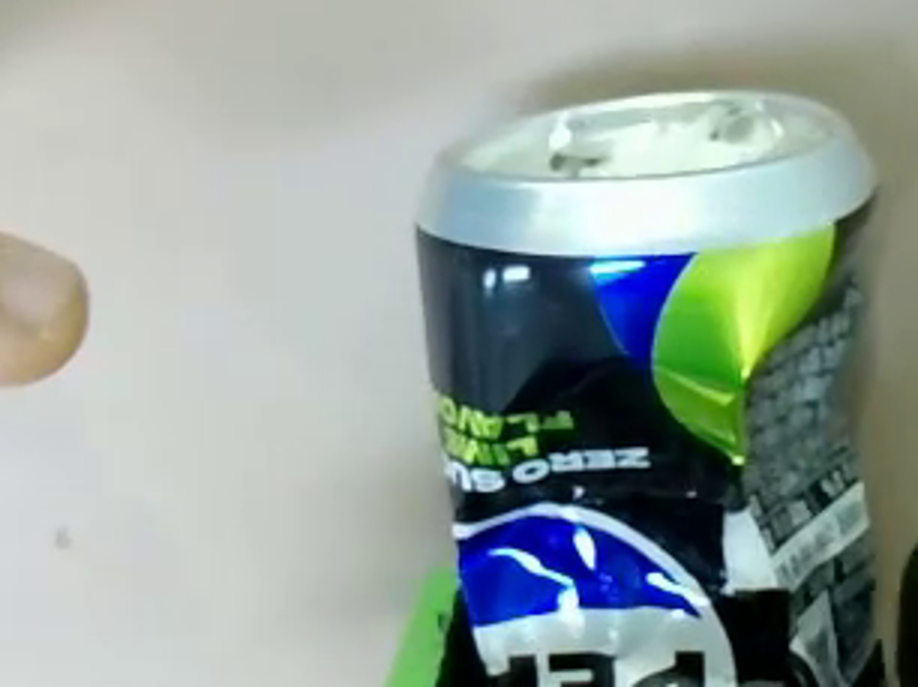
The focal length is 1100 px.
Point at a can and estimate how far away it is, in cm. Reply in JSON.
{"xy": [643, 286], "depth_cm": 10.2}
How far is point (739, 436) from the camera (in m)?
0.110
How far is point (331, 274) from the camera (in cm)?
15.7
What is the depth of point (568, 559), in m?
0.116
